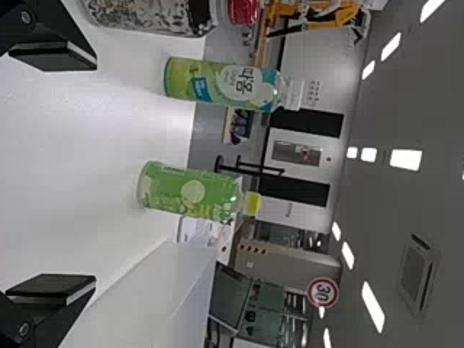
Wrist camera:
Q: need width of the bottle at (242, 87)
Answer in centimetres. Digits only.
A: 5
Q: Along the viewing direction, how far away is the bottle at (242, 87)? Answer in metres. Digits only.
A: 0.39
